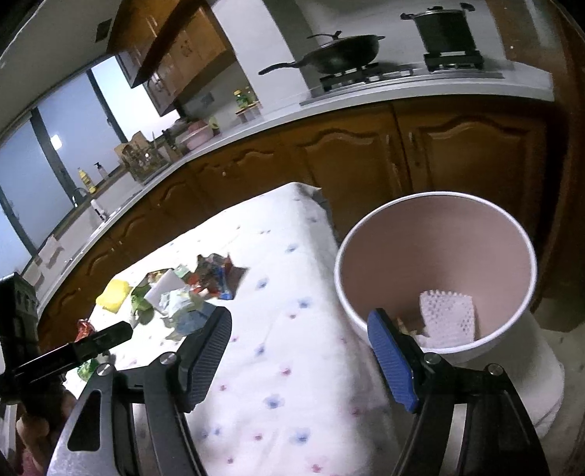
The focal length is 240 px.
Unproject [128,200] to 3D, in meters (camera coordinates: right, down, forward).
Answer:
(-1.203, -0.289, 1.442)

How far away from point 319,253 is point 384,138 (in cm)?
50.8

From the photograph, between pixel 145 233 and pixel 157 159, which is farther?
pixel 157 159

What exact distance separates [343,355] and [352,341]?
0.018 meters

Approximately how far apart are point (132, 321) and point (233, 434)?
32.5 centimetres

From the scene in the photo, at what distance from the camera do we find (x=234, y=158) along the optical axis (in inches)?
44.66

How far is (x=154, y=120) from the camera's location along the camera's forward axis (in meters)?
1.747

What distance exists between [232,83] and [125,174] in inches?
42.99

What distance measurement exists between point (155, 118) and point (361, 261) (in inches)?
90.71

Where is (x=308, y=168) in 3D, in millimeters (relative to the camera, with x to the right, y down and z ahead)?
(61, -266, 896)

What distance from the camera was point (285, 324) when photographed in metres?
0.230

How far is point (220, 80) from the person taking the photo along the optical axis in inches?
58.06

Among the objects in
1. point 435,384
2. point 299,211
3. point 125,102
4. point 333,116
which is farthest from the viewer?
point 125,102

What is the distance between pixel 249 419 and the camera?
6.23 inches

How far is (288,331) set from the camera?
0.221m

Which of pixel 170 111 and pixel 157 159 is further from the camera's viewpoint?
pixel 170 111

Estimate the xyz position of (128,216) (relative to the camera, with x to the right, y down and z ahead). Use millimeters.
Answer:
(-1018, -144, 1237)

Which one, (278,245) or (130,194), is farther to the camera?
(130,194)

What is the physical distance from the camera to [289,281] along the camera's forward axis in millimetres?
275

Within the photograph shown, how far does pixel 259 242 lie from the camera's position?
1.208 feet

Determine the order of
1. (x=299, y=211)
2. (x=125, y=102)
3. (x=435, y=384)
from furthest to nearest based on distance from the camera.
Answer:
(x=125, y=102)
(x=299, y=211)
(x=435, y=384)

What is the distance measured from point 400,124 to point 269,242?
51.3cm

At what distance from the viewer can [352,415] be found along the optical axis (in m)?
0.135
